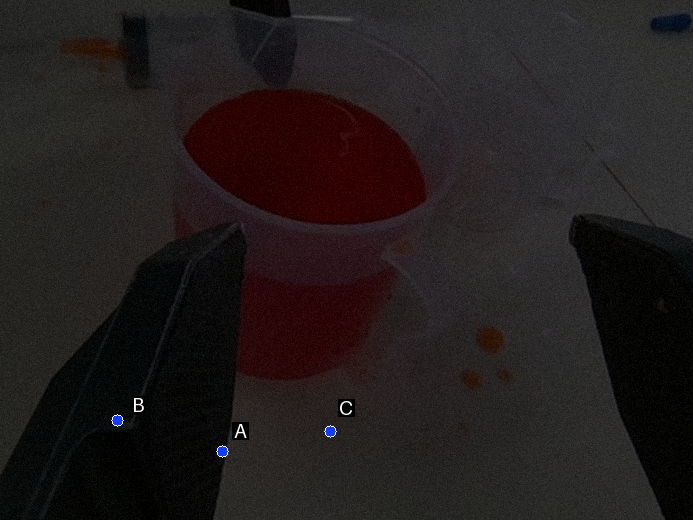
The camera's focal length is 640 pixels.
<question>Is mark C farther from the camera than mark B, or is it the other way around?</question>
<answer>Mark C</answer>
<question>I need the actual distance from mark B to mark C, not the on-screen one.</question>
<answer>Roughly 18.9 cm</answer>
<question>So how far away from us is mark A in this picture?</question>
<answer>Roughly 8.2 cm</answer>
